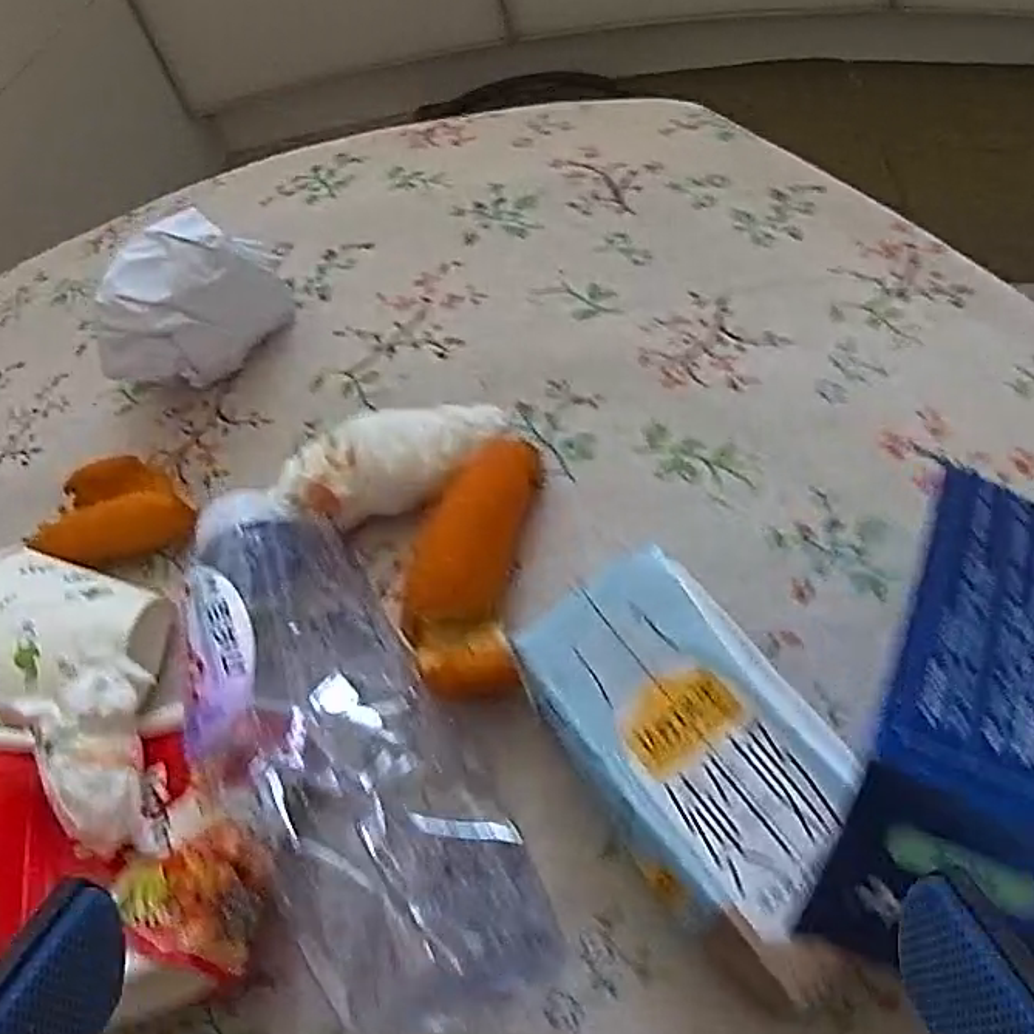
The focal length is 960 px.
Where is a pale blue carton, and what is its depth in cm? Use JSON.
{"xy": [687, 744], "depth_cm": 22.5}
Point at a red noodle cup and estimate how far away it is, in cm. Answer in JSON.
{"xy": [22, 852], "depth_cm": 24.1}
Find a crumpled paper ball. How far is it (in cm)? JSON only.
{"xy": [184, 295], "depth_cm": 33.6}
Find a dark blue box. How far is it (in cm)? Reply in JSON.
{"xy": [996, 744], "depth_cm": 16.5}
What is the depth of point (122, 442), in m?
0.376
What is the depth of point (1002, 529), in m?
0.212
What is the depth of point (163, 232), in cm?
33.6
